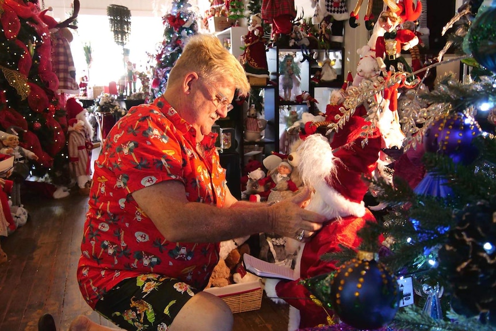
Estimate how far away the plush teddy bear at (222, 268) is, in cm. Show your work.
Opposite edges: (249, 235), (206, 288)
True size ≈ 40.7 cm
Size in the image = √((249 - 206)² + (288 - 235)²) = 68 px
Focal length ≈ 410 px
Depth = focal length × true size / size in the image = 410 × 40.7 / 68 = 245.4 cm
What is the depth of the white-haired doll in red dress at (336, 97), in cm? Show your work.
Opposite edges: (349, 71), (327, 123)
True size ≈ 40.6 cm
Size in the image = √((349 - 327)² + (123 - 71)²) = 56 px
Depth = focal length × true size / size in the image = 410 × 40.6 / 56 = 297.2 cm
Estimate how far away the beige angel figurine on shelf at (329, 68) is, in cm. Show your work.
Opposite edges: (328, 57), (328, 81)
True size ≈ 23.3 cm
Size in the image = 81 - 57 = 24 px
Depth = focal length × true size / size in the image = 410 × 23.3 / 24 = 398.0 cm
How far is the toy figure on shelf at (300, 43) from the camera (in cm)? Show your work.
Opposite edges: (294, 24), (308, 60)
True size ≈ 36.3 cm
Size in the image = √((308 - 294)² + (60 - 24)²) = 39 px
Depth = focal length × true size / size in the image = 410 × 36.3 / 39 = 381.6 cm
